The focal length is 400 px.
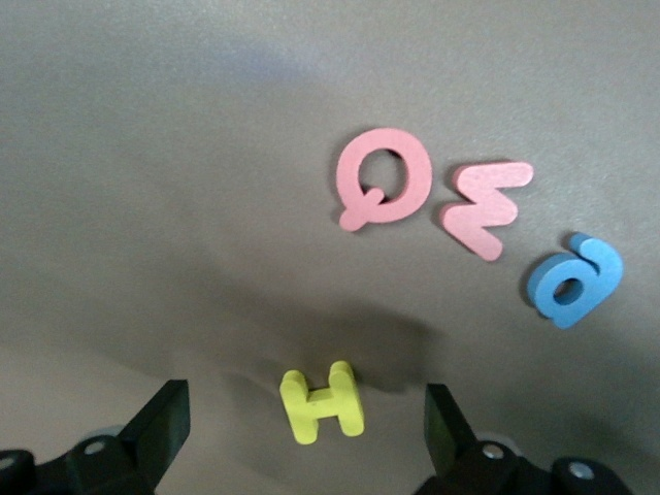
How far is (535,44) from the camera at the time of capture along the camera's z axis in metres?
0.129

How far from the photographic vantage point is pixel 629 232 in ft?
0.477

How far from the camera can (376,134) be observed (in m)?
0.132

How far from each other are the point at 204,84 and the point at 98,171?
5.1 cm

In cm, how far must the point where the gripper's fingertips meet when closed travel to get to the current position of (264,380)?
2.1

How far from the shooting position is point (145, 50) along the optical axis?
0.433 ft

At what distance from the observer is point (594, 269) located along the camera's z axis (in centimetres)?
14.5

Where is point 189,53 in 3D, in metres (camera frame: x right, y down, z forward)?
(-0.048, -0.066, 0.132)

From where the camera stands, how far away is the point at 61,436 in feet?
0.580

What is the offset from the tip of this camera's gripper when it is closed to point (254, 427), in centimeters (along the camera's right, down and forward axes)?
(-2.4, 1.4, 0.9)

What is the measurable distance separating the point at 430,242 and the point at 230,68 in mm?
93

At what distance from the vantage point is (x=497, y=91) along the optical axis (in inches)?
5.24

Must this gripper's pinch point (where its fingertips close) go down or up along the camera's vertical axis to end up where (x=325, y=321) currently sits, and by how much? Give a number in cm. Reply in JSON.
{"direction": "up", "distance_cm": 3.5}

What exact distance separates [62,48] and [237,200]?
0.075 metres

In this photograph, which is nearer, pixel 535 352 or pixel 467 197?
pixel 467 197

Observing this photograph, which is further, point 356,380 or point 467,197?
point 356,380

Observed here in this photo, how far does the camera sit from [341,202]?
0.145m

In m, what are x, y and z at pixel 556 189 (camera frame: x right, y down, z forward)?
(0.080, -0.022, 0.142)

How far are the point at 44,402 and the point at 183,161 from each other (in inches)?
4.91

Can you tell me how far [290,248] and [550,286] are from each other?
0.316 feet

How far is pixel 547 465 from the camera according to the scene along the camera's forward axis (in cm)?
17.5

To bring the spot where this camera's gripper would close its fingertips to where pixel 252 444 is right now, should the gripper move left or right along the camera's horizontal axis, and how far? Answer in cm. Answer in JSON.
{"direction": "left", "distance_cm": 2.6}

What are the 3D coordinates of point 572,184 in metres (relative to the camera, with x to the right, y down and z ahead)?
(0.085, -0.024, 0.141)

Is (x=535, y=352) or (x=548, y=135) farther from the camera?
(x=535, y=352)
